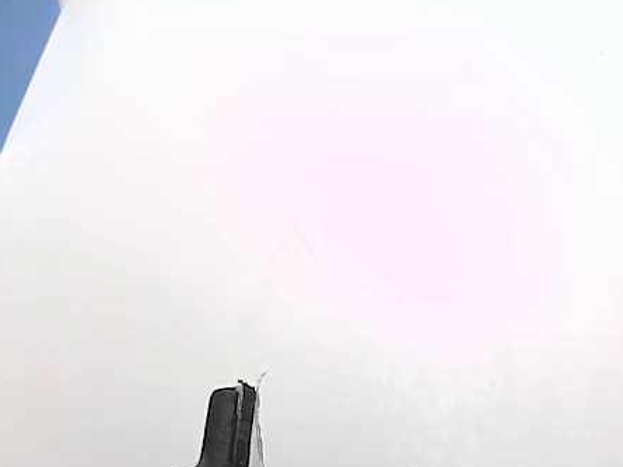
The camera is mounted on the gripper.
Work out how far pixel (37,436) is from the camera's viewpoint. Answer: About 217 mm.
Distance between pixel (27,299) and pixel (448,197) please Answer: About 111 mm.
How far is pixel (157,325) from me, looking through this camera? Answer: About 231 mm.
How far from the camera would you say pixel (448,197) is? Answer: About 250 mm.
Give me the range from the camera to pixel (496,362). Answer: About 233 mm.
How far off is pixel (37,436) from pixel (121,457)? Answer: About 21 mm.
